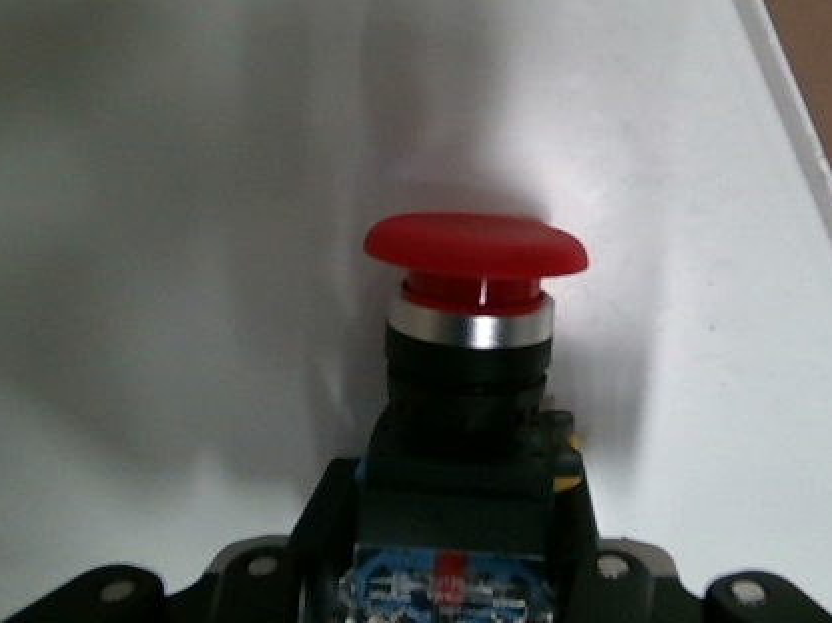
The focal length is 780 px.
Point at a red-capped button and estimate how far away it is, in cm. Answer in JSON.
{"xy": [474, 263], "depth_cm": 13.5}
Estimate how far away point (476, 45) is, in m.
0.155
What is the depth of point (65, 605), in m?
0.106
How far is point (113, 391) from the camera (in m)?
0.157
